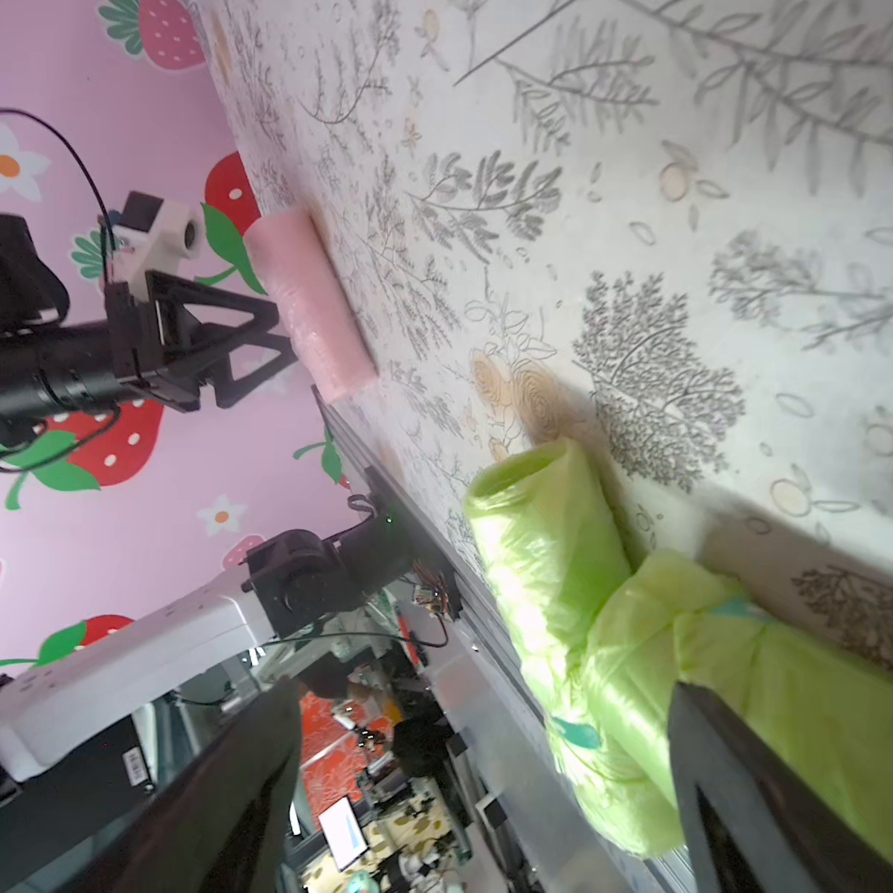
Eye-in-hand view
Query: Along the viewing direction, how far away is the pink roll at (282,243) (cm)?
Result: Somewhere near 36.1 centimetres.
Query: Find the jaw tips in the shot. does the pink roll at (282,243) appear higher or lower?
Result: In the shot, the pink roll at (282,243) appears higher than the jaw tips.
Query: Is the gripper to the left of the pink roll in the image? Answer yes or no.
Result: No.
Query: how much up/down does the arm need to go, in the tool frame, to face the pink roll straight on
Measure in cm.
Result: Just 4.4 centimetres up.
